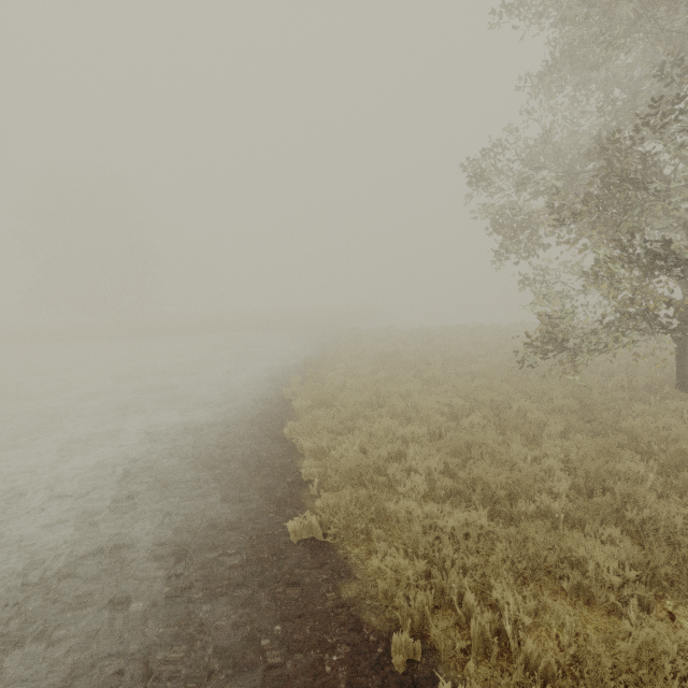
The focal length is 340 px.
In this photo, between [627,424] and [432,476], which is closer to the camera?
[432,476]

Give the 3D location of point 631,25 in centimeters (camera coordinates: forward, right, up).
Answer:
(668, 558, 619)

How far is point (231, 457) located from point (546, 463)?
5961 millimetres

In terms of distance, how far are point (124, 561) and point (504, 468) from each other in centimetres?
547

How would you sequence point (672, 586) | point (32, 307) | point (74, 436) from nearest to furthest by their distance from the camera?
point (672, 586)
point (74, 436)
point (32, 307)

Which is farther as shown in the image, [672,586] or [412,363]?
[412,363]

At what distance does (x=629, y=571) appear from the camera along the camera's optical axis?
145 inches

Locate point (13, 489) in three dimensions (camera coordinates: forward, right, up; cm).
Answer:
(654, -628, -277)

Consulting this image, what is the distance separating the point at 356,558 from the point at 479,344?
13027 mm

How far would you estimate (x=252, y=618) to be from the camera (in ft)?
12.0

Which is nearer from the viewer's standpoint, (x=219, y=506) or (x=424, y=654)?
(x=424, y=654)

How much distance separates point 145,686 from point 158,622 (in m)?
0.63

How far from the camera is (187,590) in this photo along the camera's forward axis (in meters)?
4.04

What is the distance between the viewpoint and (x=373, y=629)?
3.46 m

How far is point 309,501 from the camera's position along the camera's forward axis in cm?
559

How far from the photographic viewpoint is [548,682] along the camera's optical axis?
9.19 feet

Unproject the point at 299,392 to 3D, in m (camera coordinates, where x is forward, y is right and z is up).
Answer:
(10.90, -1.41, -1.55)

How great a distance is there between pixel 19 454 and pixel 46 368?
1407 cm

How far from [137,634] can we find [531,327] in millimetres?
23836

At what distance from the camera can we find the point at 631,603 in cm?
317

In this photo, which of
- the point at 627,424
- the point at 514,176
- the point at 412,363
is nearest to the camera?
the point at 627,424
